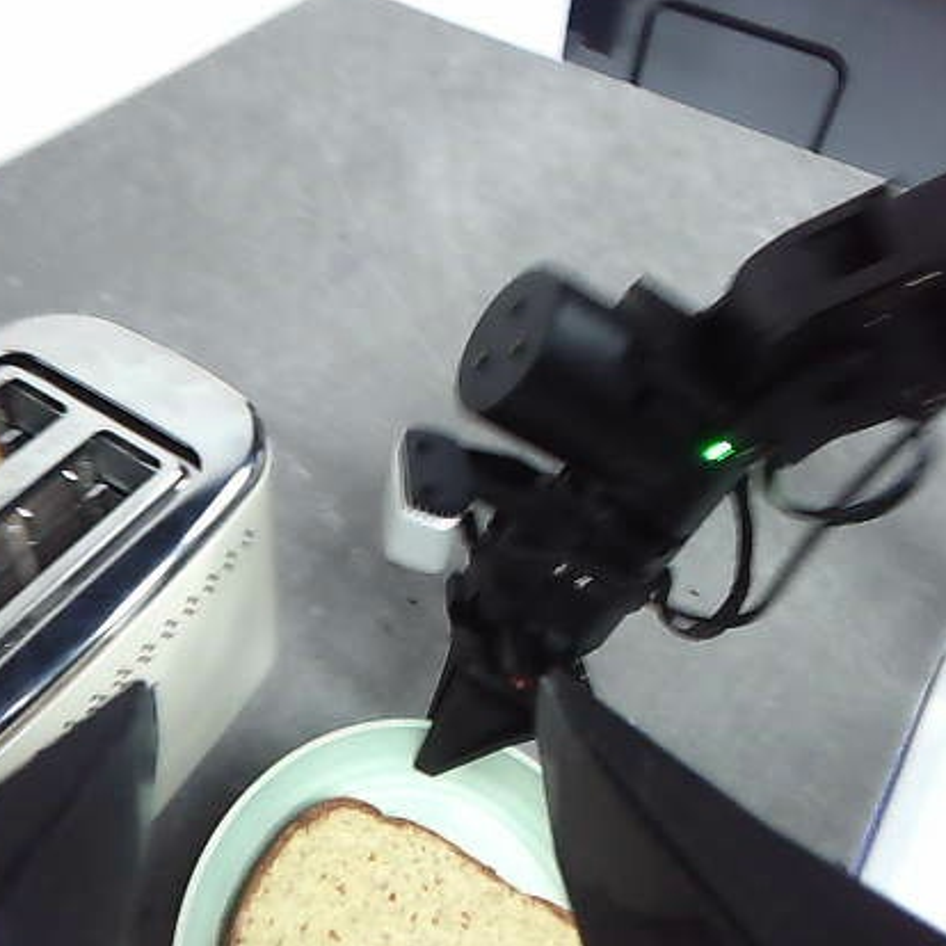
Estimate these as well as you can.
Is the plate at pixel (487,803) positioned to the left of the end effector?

No

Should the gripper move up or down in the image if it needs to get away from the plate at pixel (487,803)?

up

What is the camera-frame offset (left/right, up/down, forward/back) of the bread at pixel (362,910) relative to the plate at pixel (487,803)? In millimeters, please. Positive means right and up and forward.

(-60, -30, -48)

